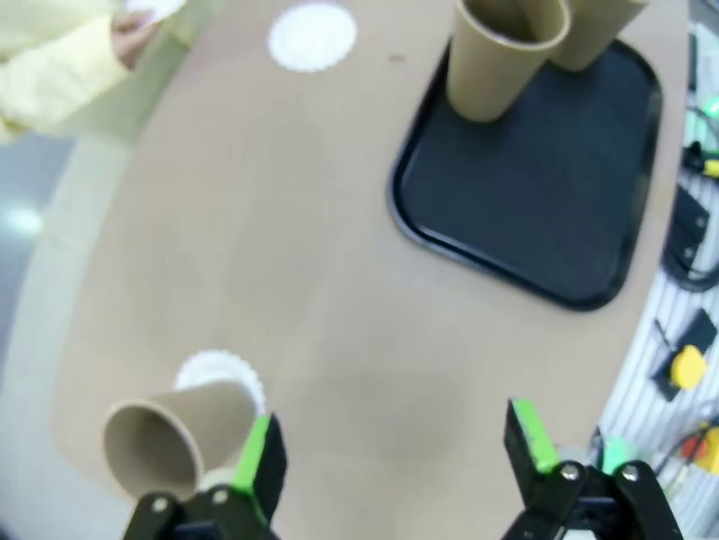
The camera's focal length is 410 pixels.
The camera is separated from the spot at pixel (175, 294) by 0.406m.
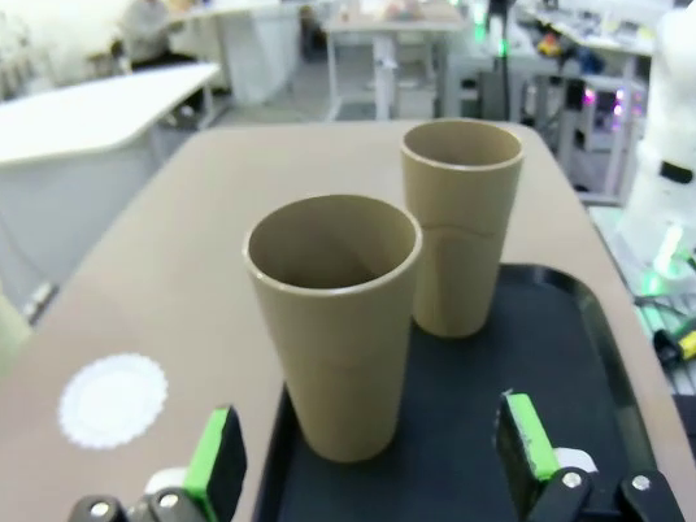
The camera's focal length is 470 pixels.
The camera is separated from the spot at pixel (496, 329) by 0.389m.
